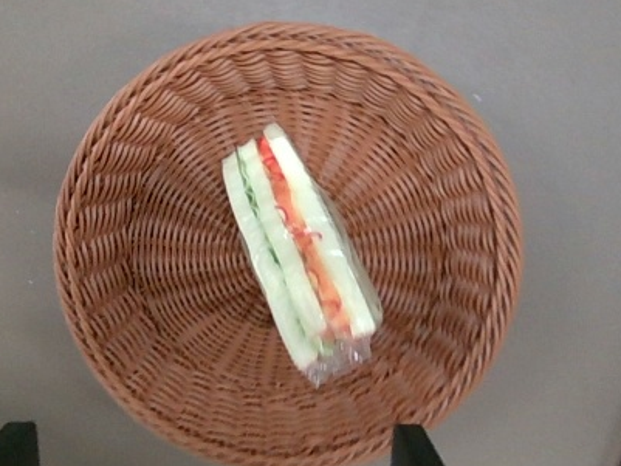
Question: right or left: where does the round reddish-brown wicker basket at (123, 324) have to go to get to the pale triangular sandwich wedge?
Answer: right

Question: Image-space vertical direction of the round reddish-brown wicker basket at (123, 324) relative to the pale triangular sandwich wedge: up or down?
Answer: down

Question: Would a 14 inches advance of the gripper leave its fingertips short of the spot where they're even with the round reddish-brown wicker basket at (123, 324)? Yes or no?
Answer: no

